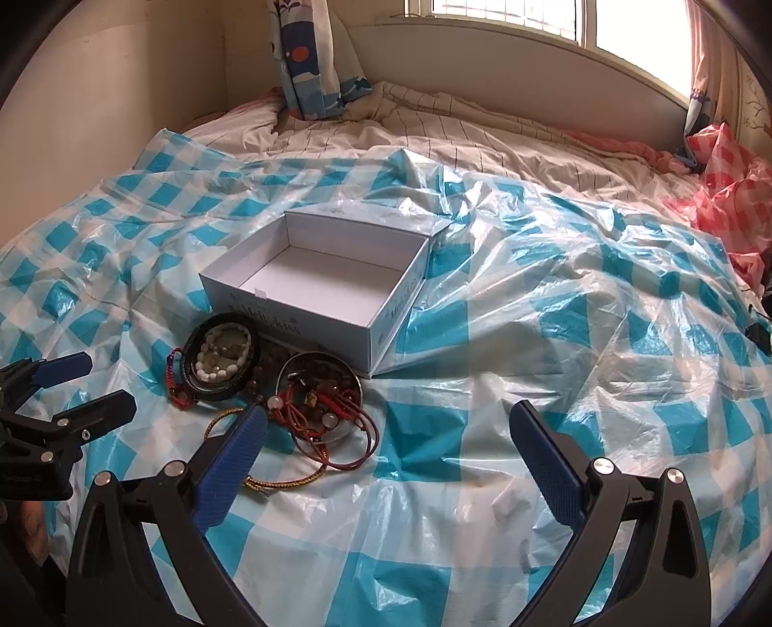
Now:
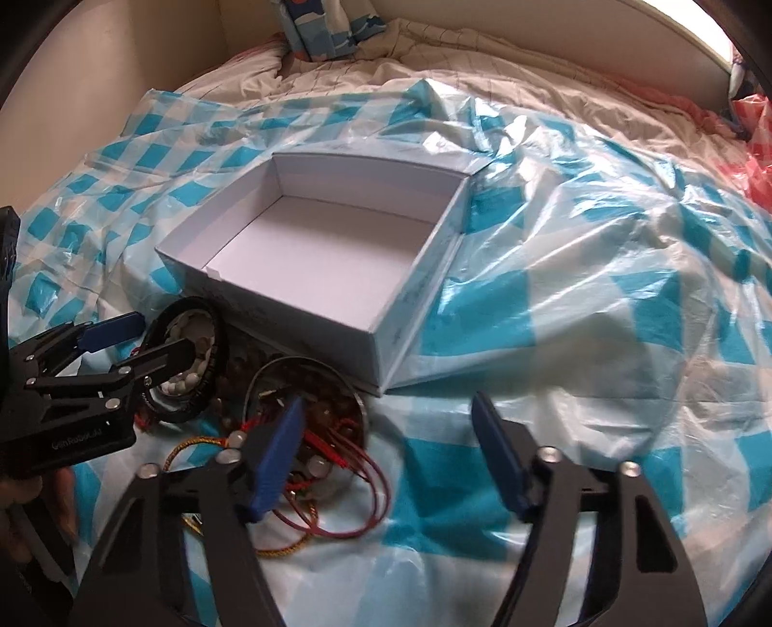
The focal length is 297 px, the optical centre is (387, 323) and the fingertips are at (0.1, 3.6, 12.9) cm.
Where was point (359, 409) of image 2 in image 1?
[357, 383]
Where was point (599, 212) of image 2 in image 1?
[529, 258]
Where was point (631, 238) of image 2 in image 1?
[551, 273]
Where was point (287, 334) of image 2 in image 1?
[305, 339]
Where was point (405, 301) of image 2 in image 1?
[386, 317]
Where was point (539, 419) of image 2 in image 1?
[475, 391]
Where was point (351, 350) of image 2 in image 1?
[352, 344]
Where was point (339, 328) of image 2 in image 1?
[346, 326]
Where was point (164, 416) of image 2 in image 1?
[205, 396]
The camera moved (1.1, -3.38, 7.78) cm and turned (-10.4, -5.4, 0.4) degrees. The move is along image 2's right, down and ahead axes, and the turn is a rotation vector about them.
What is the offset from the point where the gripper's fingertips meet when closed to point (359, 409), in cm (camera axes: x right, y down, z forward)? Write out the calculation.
In image 1: (357, 383)
Lens distortion: small
With the camera's turn undone = (357, 383) rotated by (10.4, 5.4, -0.4) degrees = (386, 328)
Shift in y = 328 - 409 = -81 px
Pixels from centre = 328 - 323 = 5 px
Depth = (focal length · move down - pixels from centre · move ahead) / shift = (297 · (-3.38) - 5 · 7.78) / (-81) = (-1003.86 - 38.9) / (-81) = -1042.76 / (-81) = 12.9 cm
Right of the camera = (x - centre x) · depth / focal length = (359 - 387) · 12.9 / 297 = -1.2 cm
Down from the camera = (y - centre y) · depth / focal length = (409 - 323) · 12.9 / 297 = 3.7 cm
Offset = (right, down, depth) - fingertips = (-1.2, 3.7, 12.9) - (0.1, 3.6, 12.9) = (-1.3, 0.1, 0.0) cm
Is that point where the fingertips would close? yes
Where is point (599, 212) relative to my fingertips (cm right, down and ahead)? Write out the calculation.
In image 1: (529, 258)
Lens distortion: too large to triangulate
Estimated depth ≈ 17.6 cm
Right of the camera ≈ 16.5 cm
Down from the camera ≈ -8.6 cm
Offset = (right, down, depth) - fingertips = (16.5, -8.6, 17.6) - (0.1, 3.6, 12.9) = (16.4, -12.2, 4.7) cm
Is that point where the fingertips would close? no
